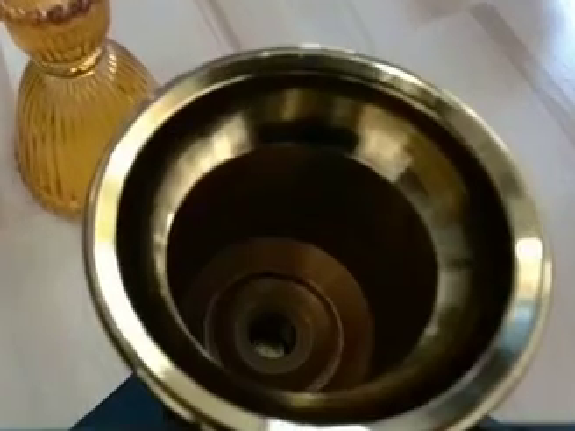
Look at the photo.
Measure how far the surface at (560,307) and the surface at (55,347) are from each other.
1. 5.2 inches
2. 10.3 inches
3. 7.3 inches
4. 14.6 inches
3. 7.3 inches
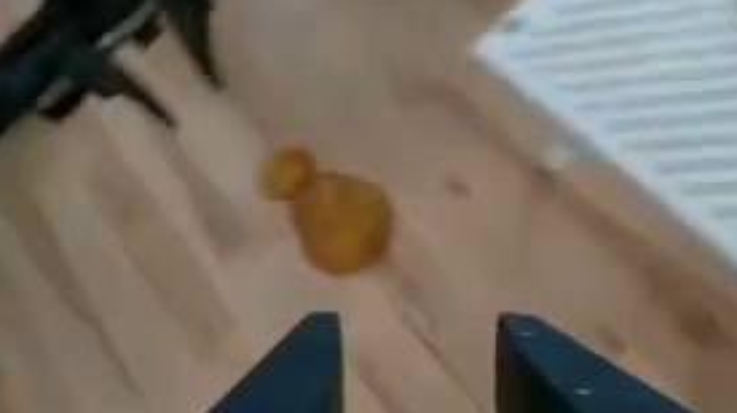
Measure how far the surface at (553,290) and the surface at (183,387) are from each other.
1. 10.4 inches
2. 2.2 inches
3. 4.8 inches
1. 10.4 inches
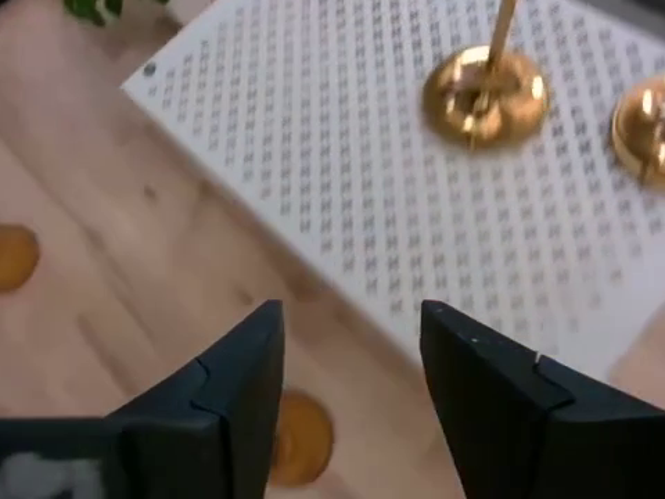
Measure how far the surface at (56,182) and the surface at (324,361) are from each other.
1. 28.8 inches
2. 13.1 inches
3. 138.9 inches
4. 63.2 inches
2. 13.1 inches
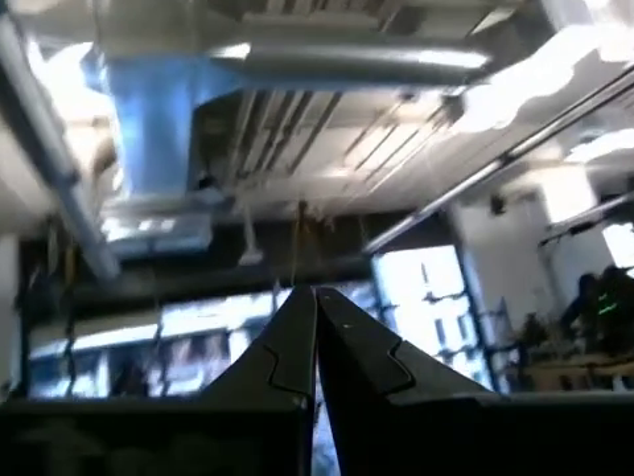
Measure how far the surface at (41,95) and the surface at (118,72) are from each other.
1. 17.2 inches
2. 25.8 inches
1. 17.2 inches
